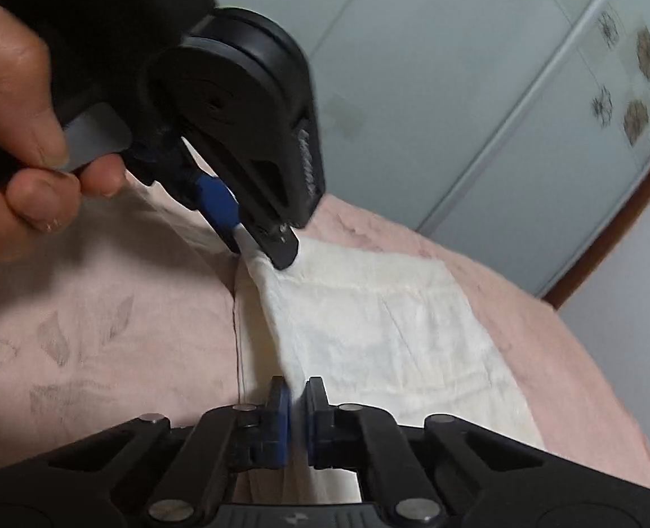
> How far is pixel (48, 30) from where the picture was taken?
8.5 centimeters
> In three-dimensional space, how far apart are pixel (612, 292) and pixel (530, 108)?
82.8 centimeters
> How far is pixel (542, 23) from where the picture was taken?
71.2 centimeters
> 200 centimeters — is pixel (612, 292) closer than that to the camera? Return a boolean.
true
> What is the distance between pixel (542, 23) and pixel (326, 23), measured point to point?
49.3 centimeters
